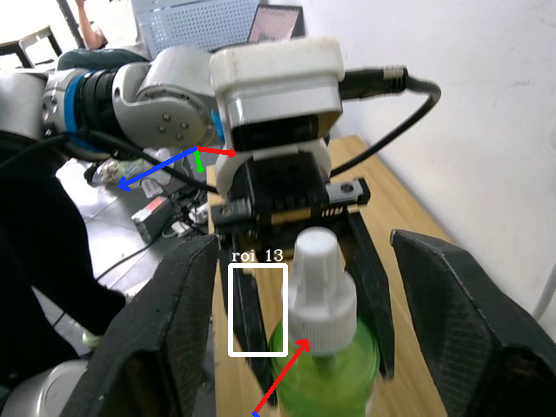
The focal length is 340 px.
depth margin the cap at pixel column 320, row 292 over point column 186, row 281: 3 cm
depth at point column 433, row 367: 8 cm
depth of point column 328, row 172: 18 cm
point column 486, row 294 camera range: 7 cm
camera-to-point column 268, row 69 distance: 11 cm
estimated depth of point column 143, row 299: 7 cm
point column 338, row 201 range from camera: 16 cm
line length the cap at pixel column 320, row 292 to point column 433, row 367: 4 cm
